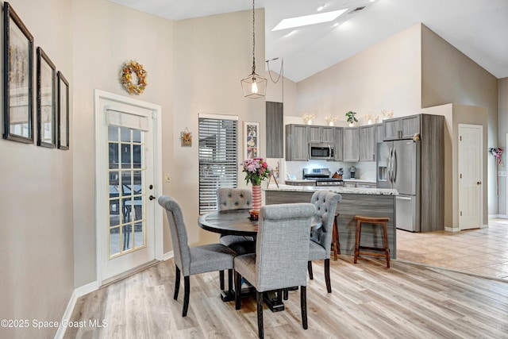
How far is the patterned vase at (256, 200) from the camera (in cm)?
313.5
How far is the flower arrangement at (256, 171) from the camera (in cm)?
302.1
